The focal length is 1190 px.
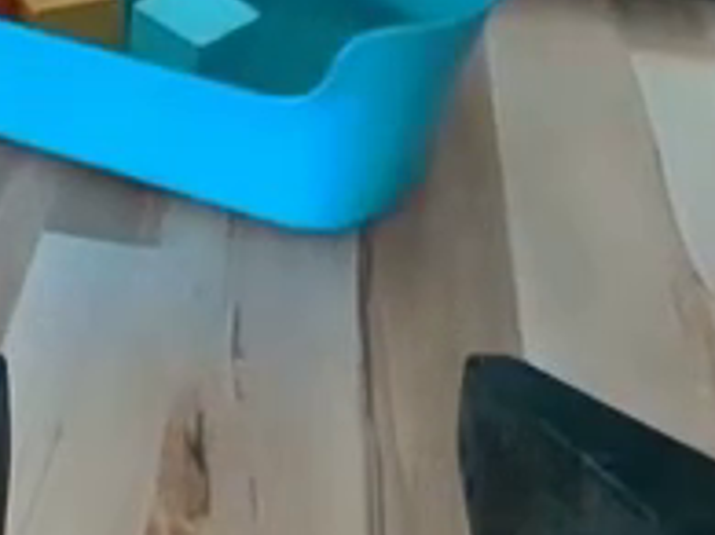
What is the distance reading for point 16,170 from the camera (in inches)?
13.43

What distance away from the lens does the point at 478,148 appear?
1.291ft

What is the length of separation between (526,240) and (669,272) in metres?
0.041

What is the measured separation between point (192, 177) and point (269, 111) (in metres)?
0.038

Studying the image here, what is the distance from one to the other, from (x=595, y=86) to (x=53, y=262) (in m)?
0.214

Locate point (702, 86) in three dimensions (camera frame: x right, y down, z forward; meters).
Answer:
(0.120, -0.066, 0.449)

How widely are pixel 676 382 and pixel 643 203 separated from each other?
3.08 inches

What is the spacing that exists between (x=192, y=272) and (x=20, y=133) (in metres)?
0.067

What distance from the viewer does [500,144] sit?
0.397 metres

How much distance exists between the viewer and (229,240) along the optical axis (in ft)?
1.104

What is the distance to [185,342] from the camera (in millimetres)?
303

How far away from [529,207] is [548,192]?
0.010m

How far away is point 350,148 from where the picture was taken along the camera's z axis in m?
0.313

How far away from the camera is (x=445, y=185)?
37.6 centimetres

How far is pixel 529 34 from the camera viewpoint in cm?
45.8

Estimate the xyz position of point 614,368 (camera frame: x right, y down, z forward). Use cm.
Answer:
(6.5, 2.6, 32.8)

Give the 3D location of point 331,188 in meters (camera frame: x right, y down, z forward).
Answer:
(-0.008, -0.021, 0.323)

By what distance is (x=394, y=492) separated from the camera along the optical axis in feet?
0.925
